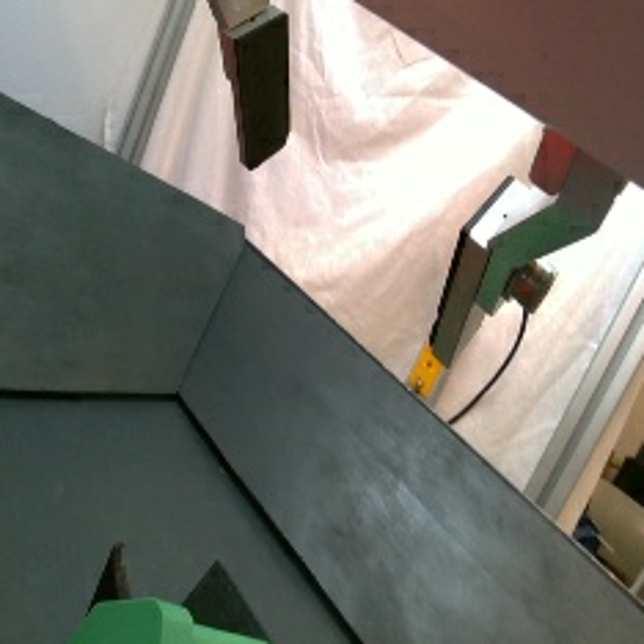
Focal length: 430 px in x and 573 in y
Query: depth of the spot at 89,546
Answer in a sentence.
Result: Along the camera's viewing axis, the spot at 89,546 is 0.306 meters out.
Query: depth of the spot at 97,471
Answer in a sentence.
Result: Along the camera's viewing axis, the spot at 97,471 is 0.364 meters out.
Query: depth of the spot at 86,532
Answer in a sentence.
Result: Along the camera's viewing axis, the spot at 86,532 is 0.313 meters out.
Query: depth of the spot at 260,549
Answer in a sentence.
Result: Along the camera's viewing axis, the spot at 260,549 is 0.412 meters out.
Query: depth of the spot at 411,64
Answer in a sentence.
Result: Along the camera's viewing axis, the spot at 411,64 is 0.673 meters out.
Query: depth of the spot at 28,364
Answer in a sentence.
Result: Along the camera's viewing axis, the spot at 28,364 is 0.378 meters out.
